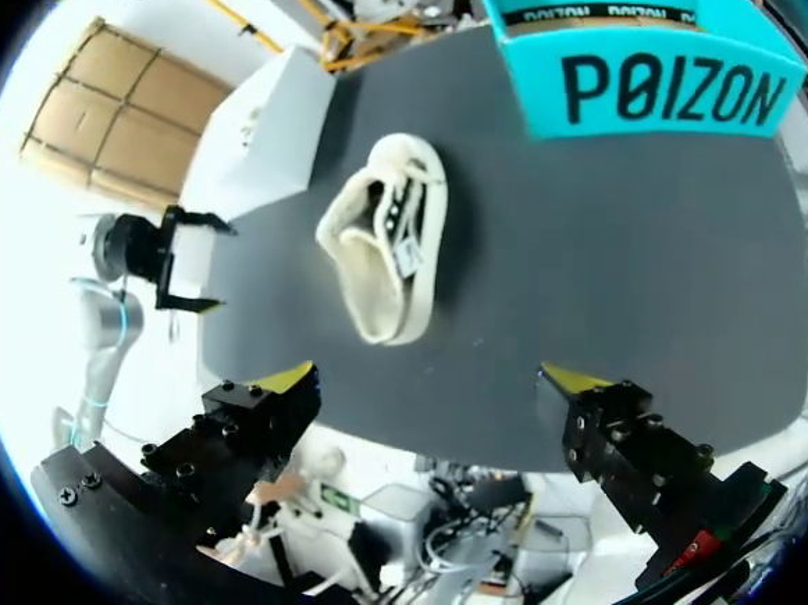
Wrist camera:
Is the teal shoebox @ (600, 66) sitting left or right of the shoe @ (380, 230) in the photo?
Right

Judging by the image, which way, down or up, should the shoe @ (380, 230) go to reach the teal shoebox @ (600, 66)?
Up

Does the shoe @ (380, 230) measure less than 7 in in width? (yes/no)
Yes

